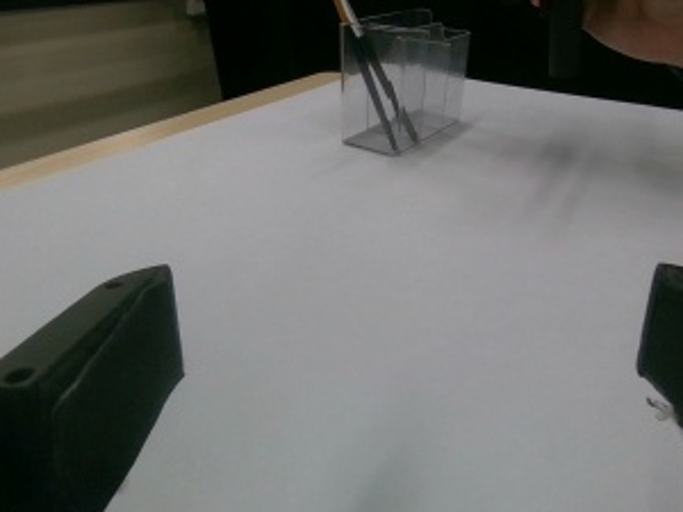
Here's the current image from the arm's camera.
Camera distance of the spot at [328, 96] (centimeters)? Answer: 57.2 centimeters
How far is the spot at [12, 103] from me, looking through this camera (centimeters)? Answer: 134.3 centimeters
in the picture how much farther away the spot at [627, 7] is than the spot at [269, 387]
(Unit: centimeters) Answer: 14.0 centimeters
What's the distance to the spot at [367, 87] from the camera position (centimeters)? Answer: 40.4 centimeters
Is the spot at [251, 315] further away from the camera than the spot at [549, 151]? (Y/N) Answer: N
